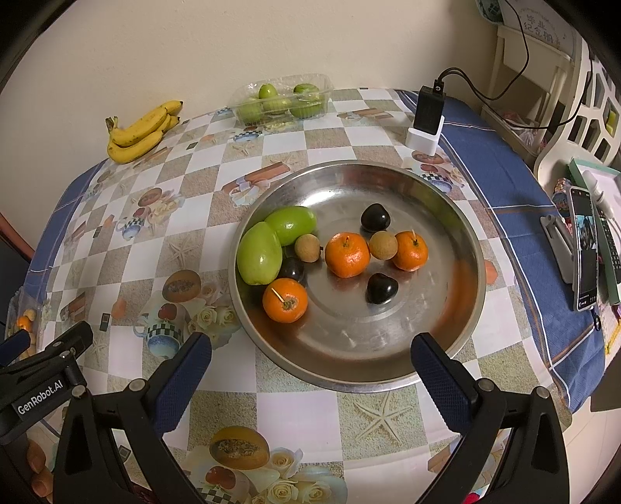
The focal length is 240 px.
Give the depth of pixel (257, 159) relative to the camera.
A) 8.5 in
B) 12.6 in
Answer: B
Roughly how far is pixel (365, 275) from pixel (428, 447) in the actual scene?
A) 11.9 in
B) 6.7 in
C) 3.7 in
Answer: B
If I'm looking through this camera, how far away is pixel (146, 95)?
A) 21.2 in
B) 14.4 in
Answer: B
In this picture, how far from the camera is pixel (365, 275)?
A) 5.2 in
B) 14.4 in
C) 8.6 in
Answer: C
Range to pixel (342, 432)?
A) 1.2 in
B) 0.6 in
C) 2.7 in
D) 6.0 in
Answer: D
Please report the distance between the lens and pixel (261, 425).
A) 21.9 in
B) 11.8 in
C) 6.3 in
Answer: C
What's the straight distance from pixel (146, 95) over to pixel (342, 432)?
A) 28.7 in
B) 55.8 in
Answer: A
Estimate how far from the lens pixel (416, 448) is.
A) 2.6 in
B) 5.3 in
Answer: B
